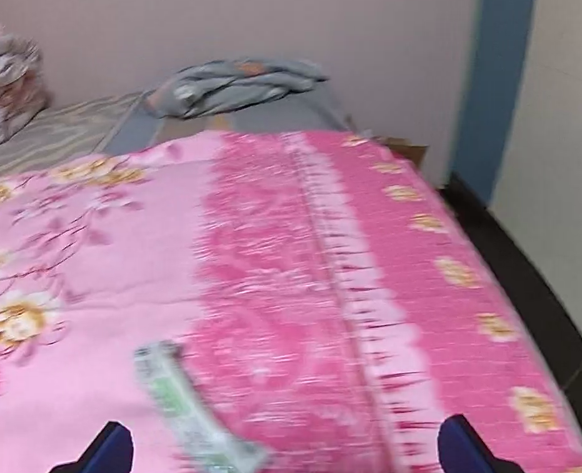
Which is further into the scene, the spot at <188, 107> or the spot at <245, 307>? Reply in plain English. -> The spot at <188, 107>.
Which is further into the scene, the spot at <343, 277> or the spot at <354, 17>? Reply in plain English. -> The spot at <354, 17>.
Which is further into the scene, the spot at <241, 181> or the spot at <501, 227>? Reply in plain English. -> The spot at <501, 227>.
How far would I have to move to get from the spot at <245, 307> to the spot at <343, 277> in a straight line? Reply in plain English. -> The distance is about 9.9 cm.
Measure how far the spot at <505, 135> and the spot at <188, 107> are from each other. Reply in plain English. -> Roughly 109.7 cm in a straight line.
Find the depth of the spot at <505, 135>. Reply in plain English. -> Close to 125.3 cm.
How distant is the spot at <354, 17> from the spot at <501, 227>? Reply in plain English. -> About 99.1 cm, straight-line.
